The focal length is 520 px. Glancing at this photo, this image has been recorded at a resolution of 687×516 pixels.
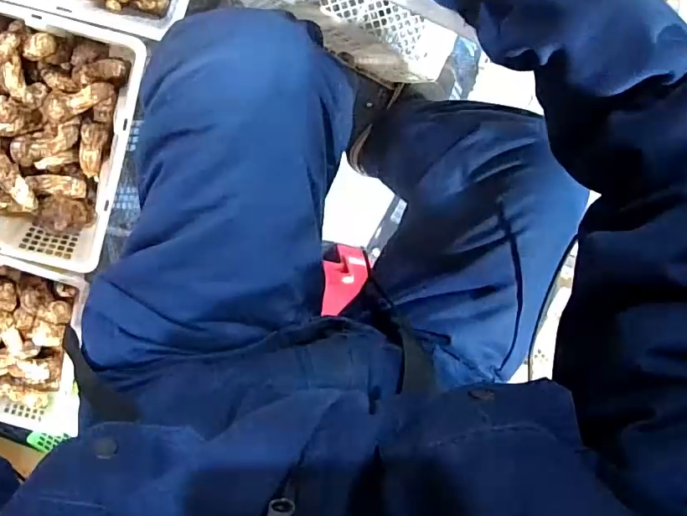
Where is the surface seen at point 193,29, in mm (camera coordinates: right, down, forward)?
(-106, -166, 336)

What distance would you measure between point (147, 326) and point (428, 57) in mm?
537

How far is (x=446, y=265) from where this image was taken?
48.5 cm

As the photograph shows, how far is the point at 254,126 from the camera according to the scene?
33.4 centimetres

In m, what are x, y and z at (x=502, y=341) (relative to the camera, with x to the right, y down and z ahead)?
(0.159, 0.085, 0.490)

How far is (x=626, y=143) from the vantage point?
24.7cm

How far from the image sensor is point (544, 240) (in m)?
0.445

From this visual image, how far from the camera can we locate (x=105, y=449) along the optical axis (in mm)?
236

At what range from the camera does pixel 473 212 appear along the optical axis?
47.5 centimetres

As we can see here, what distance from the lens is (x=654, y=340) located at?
214 millimetres

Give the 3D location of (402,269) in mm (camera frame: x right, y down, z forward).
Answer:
(59, 12, 521)

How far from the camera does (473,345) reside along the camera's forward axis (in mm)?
479

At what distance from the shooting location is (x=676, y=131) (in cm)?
22.1
